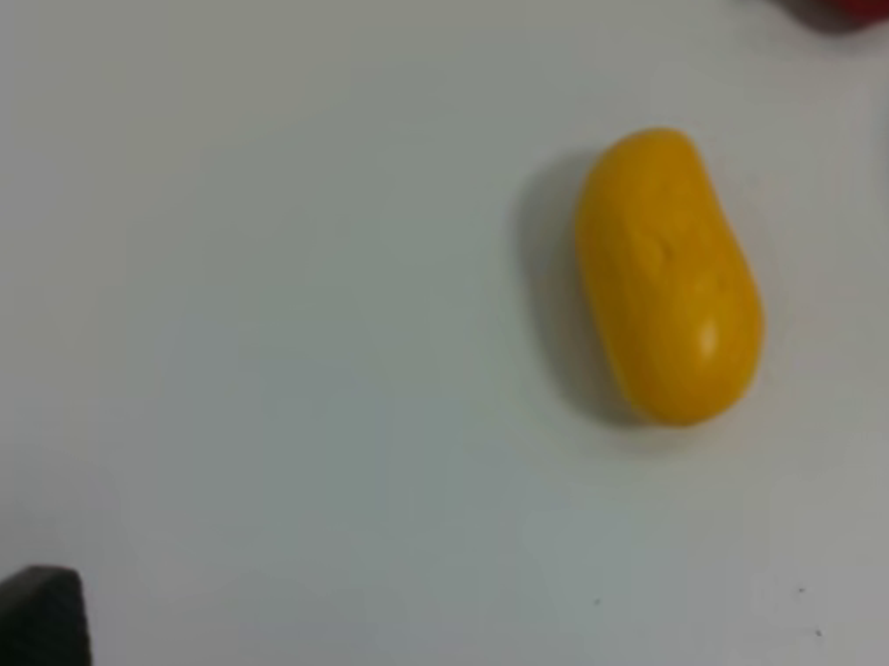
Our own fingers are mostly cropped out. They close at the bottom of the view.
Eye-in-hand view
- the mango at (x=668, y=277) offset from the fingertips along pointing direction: 0.246 m
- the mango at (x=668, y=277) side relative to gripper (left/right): Right
